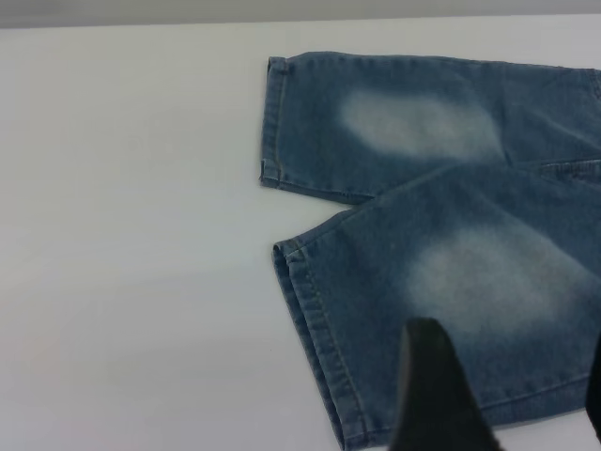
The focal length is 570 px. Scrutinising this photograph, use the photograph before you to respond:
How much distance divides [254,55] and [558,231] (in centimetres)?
37.6

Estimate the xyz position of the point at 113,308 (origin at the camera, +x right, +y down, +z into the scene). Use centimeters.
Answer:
(-15.3, 6.0, 45.7)

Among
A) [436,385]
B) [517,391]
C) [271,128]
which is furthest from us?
[271,128]

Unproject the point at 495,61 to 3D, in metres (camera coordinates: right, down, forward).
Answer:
(0.221, -0.201, 0.680)

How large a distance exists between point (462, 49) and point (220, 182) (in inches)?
14.18

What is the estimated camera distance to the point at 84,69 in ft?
2.025

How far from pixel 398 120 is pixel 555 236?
0.646ft

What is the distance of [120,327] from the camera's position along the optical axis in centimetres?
44.7

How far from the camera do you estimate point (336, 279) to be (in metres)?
0.487

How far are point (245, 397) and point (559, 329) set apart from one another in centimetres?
25.4

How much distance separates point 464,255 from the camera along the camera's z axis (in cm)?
49.4

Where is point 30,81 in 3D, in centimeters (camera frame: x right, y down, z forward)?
(-28.4, -15.6, 59.8)

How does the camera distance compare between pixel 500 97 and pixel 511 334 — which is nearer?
pixel 511 334

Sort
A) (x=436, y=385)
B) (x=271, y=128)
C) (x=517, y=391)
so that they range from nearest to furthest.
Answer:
(x=436, y=385) < (x=517, y=391) < (x=271, y=128)

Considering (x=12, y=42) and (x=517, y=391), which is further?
(x=12, y=42)

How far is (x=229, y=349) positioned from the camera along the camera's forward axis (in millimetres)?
445

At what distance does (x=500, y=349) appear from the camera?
0.450 meters

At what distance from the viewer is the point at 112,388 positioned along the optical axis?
0.419 metres

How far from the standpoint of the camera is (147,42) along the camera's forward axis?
65.4cm

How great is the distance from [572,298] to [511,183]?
11.9 centimetres

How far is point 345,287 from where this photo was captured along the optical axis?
482 millimetres

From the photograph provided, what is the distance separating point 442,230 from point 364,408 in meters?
0.173

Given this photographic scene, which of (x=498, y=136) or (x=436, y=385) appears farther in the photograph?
(x=498, y=136)
